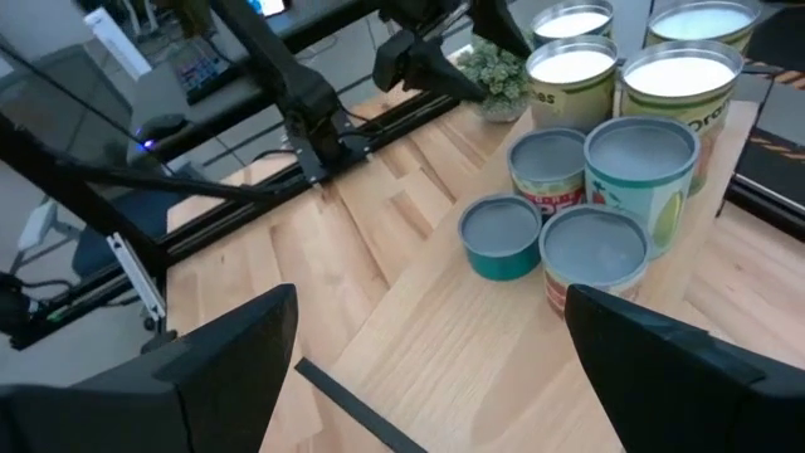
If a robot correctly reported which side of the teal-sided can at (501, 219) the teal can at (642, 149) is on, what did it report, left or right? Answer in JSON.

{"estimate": "right"}

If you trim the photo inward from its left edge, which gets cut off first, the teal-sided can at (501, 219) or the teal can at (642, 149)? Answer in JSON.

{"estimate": "the teal-sided can"}

